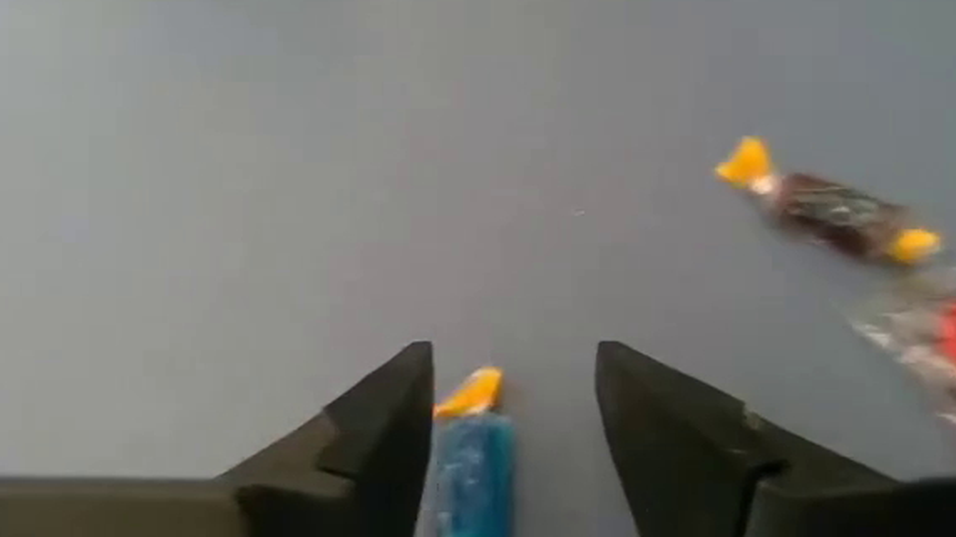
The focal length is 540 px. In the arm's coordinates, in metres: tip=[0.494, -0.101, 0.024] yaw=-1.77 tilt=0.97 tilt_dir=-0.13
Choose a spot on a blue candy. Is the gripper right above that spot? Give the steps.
Blue candy: pixel (472, 470)
Going straight down, the gripper lands at: (520, 414)
Gap right in the picture ≈ -0.010 m
Gap up in the picture ≈ -0.014 m
Picture right, in the arm's axes = (cos(yaw), sin(yaw)) = (cos(-1.77), sin(-1.77)) = (-0.198, -0.980)
Picture up, in the arm's axes = (-sin(yaw), cos(yaw)) = (0.980, -0.198)
Move = gap right × picture right + gap up × picture up = -0.010 × (-0.198, -0.980) + (-0.014) × (0.980, -0.198) = (-0.012, 0.013) m
Target = tip + move = (0.494, -0.101) + (-0.012, 0.013) = (0.482, -0.088) m
Distance to move = √((-0.012)² + 0.013²) = 0.018 m
Lined up (within 0.02 m)? 0.018 < 0.02, so yes
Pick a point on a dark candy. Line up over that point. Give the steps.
Dark candy: pixel (829, 204)
Going straight down, the gripper lands at: (520, 414)
Gap right in the picture ≈ 0.085 m
Gap up in the picture ≈ 0.053 m
Picture right, in the arm's axes = (cos(yaw), sin(yaw)) = (cos(-1.77), sin(-1.77)) = (-0.198, -0.980)
Picture up, in the arm's axes = (-sin(yaw), cos(yaw)) = (0.980, -0.198)
Move = gap right × picture right + gap up × picture up = 0.085 × (-0.198, -0.980) + 0.053 × (0.980, -0.198) = (0.035, -0.094) m
Target = tip + move = (0.494, -0.101) + (0.035, -0.094) = (0.529, -0.195) m
Distance to move = √(0.035² + (-0.094)²) = 0.100 m
Lined up before the move (within 0.02 m)? 0.100 ≥ 0.02, so no
